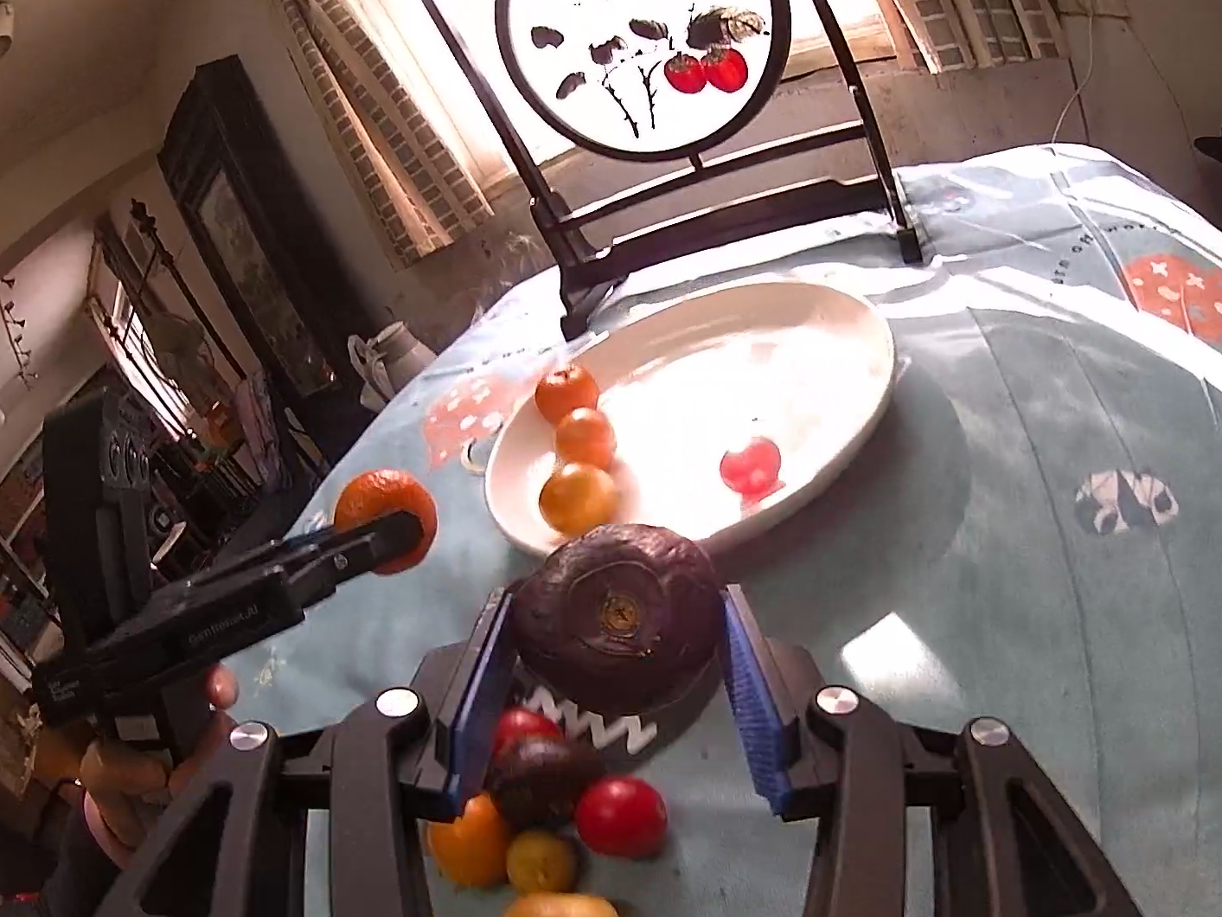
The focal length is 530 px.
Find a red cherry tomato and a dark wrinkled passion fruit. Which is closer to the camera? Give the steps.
Red cherry tomato: pixel (619, 817), depth ≈ 14.4 cm
Dark wrinkled passion fruit: pixel (619, 618), depth ≈ 11.0 cm
Depths: 11.0 < 14.4
Answer: dark wrinkled passion fruit
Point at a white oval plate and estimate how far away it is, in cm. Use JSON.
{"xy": [792, 363], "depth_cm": 31.8}
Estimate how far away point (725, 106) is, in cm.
38.8
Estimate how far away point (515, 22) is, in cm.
39.6
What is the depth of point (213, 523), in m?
3.12
